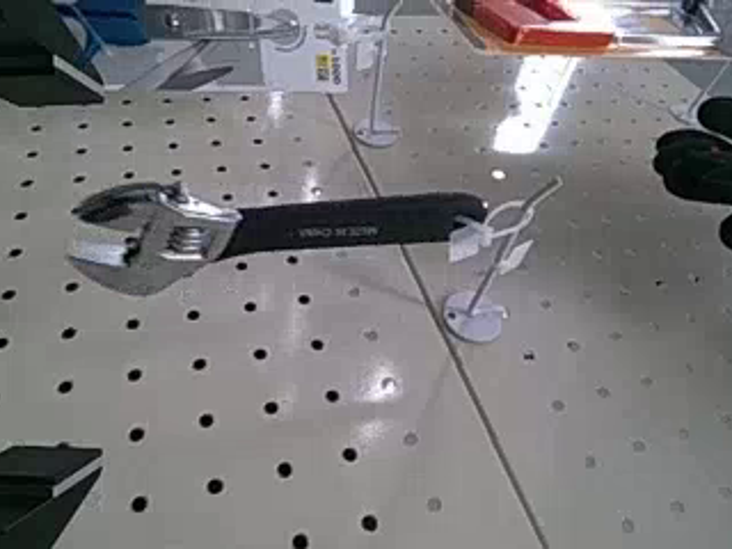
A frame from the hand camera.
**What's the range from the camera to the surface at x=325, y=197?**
32.3 cm.

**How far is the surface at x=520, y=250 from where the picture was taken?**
24.2 cm.

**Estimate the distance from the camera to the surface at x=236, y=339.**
24.2 cm.

